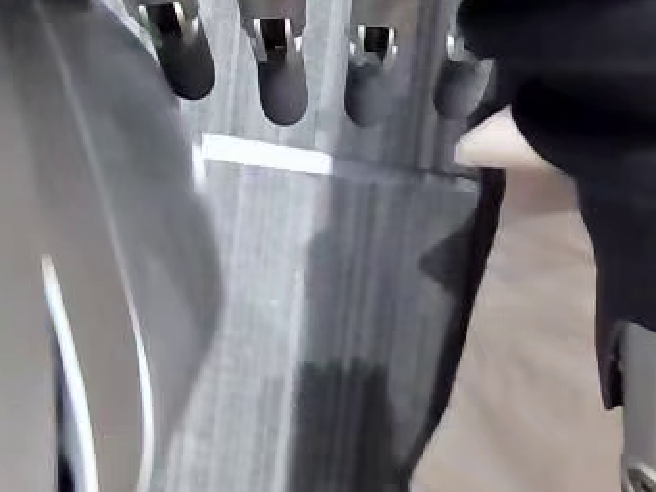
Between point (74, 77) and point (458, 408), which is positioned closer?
point (74, 77)

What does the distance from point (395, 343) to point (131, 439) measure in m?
0.552

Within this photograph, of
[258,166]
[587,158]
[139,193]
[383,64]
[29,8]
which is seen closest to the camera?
[587,158]

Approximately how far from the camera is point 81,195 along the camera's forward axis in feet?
0.353

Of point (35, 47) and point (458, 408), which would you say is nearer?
point (35, 47)

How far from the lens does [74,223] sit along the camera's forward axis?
0.344 feet

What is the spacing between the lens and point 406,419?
662 mm

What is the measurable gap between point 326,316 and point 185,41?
483 mm

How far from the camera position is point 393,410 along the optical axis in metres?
0.656

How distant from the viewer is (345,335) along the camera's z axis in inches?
24.60

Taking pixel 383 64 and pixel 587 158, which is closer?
pixel 587 158

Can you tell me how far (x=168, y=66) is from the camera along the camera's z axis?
0.520 feet

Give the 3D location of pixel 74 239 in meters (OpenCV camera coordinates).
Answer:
(-0.041, -0.001, 0.103)

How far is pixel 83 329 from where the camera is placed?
0.093 m

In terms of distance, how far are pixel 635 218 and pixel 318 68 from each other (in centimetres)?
54.0

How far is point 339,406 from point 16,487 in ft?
1.889

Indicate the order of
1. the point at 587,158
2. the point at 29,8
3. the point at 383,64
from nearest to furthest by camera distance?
the point at 587,158, the point at 29,8, the point at 383,64

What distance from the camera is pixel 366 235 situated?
61.3 centimetres

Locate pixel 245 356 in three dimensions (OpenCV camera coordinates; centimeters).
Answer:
(-7.9, 10.8, 60.3)

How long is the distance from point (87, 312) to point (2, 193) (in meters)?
0.032

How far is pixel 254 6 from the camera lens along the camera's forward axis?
15.5cm

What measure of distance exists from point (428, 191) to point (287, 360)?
0.756ft

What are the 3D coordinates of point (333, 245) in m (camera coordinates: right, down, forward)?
(0.008, -0.002, 0.606)
